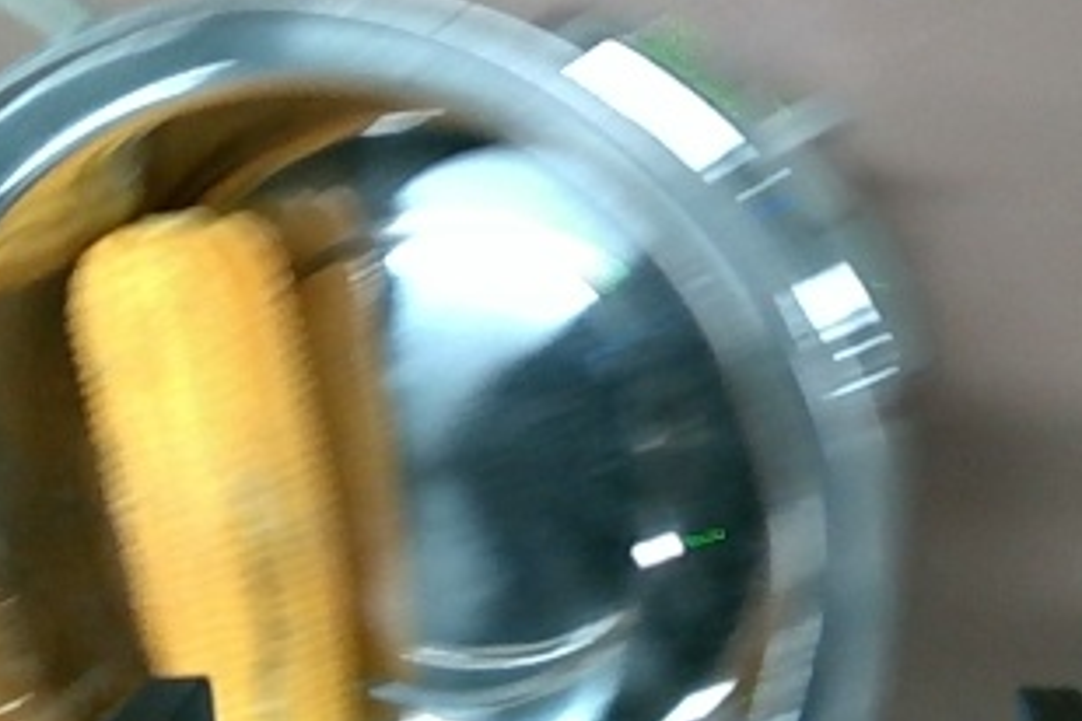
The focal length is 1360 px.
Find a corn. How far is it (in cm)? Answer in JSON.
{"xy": [190, 351], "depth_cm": 31.1}
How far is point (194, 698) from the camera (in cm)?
14.3
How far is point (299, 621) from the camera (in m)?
0.327
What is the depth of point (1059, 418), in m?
0.382
